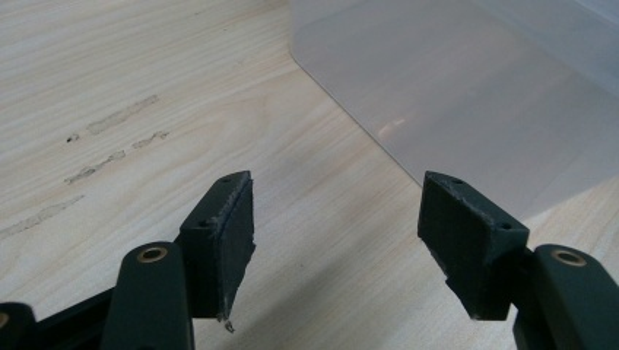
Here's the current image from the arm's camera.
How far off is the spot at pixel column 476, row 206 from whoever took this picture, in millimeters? 78 mm
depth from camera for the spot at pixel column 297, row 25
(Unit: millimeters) 218 mm
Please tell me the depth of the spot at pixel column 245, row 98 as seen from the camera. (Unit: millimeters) 183 mm
